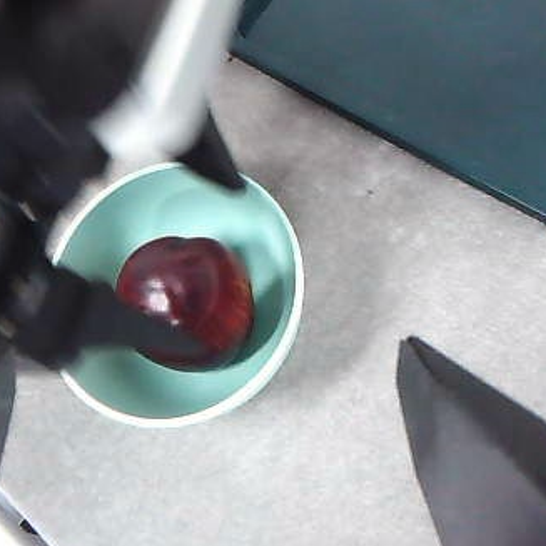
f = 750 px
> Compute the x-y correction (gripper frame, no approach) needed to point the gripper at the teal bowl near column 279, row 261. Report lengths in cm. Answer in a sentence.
The sideways and vertical offset from the gripper's axis to the teal bowl near column 279, row 261 is 3.4 cm to the right and 8.8 cm down.
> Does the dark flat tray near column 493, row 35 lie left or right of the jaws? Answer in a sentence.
To reach the dark flat tray near column 493, row 35, the hand has to go right.
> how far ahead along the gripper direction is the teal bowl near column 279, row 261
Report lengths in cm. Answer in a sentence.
In the pointing direction, the distance still to close between the jaws and the teal bowl near column 279, row 261 is 20.8 cm.
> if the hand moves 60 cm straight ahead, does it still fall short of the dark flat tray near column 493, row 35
No
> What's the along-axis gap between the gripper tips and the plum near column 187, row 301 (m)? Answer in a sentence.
Counting only the direction the gripper points, the plum near column 187, row 301 is ahead of the jaw tips by 0.174 m.
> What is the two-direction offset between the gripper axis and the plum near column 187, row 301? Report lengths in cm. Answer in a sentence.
To line the gripper up with the plum near column 187, row 301 in its own frame, it should move 0.8 cm to the left and 8.9 cm down.
